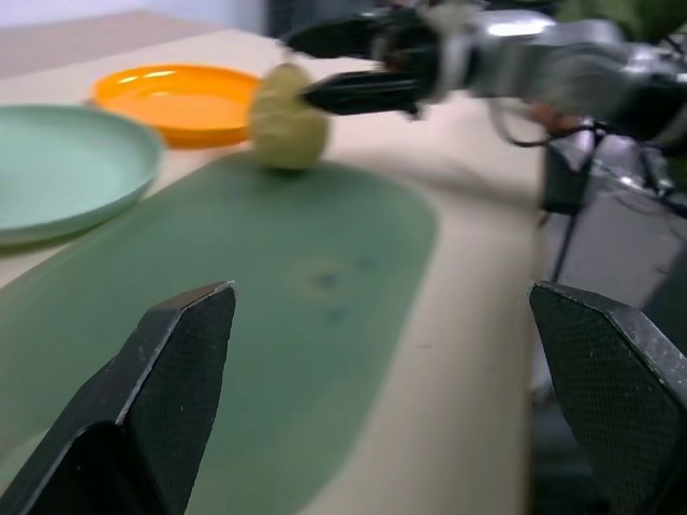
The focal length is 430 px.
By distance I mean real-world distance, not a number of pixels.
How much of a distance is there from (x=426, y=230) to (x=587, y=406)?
0.27 metres

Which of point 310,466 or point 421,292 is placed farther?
point 421,292

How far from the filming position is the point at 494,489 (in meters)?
0.19

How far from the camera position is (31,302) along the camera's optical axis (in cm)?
22.7

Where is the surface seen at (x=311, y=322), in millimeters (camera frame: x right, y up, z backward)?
(-19, -37, -247)

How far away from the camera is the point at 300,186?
364mm

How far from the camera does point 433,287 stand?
289 millimetres

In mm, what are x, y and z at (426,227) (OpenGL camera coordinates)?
(67, 25, -344)

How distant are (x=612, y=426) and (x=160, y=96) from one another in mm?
527

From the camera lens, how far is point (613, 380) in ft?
0.23

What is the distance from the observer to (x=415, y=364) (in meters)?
0.24

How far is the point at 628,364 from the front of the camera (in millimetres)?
67

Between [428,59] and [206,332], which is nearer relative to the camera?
[206,332]

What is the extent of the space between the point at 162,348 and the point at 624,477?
0.08 metres

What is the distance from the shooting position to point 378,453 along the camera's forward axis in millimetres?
192

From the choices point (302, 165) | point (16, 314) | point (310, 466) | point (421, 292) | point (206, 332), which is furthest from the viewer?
point (302, 165)

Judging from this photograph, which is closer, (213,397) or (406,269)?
(213,397)

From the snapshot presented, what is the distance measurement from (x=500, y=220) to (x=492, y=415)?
204mm

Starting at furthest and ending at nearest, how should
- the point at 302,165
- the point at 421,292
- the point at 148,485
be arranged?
the point at 302,165, the point at 421,292, the point at 148,485

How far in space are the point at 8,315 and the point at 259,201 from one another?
17.8 cm

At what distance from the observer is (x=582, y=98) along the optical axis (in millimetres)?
330

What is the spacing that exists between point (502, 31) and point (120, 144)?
331 millimetres

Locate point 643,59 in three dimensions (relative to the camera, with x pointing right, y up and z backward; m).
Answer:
(0.224, 0.149, -0.312)
